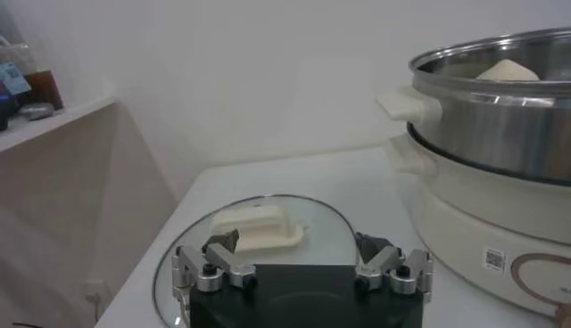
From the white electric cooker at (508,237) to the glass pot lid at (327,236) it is 21.8 cm.
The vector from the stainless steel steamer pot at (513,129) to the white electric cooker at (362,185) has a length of 31.9 cm.
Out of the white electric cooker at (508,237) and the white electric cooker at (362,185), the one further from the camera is the white electric cooker at (362,185).
